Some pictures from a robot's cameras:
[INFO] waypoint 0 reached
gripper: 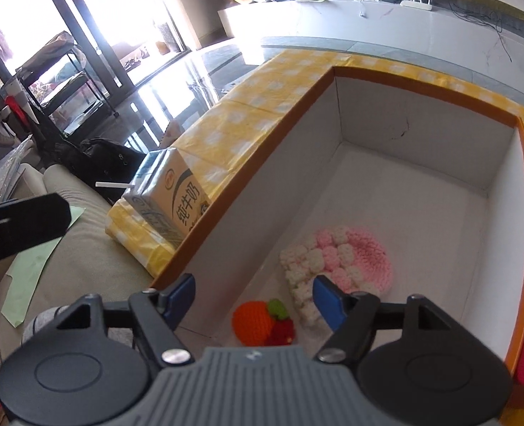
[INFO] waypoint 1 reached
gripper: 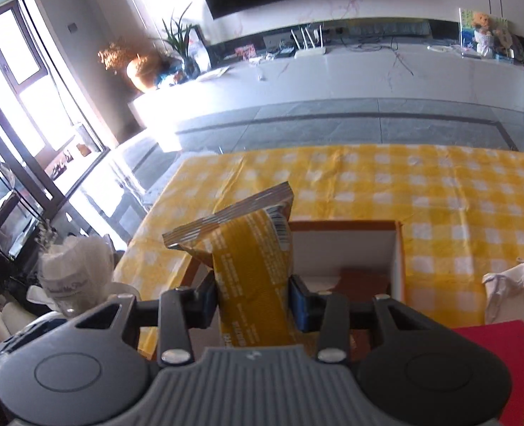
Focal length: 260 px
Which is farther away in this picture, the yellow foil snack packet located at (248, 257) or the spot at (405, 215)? The spot at (405, 215) is more distant.
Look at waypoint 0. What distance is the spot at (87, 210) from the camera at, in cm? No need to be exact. Depth: 48cm.
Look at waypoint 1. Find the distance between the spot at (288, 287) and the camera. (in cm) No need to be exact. Somewhere near 12cm.
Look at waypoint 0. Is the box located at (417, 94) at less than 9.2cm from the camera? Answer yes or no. no
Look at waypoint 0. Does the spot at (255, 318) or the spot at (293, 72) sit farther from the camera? The spot at (293, 72) is further.
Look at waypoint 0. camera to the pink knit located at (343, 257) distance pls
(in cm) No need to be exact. That's 22cm.
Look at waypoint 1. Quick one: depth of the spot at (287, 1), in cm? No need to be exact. 131cm.
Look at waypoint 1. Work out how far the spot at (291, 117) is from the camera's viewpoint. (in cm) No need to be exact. The camera is 151cm from the spot at (291, 117).
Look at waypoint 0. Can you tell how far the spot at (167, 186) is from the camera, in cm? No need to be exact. Maybe 24cm.
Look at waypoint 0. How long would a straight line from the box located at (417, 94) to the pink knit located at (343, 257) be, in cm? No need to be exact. roughly 18cm
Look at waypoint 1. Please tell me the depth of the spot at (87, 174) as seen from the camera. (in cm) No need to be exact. Approximately 201cm.
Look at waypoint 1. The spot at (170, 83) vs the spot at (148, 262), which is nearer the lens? Going with the spot at (148, 262).
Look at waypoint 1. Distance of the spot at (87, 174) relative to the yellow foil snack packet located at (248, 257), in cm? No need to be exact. It comes to 248cm.
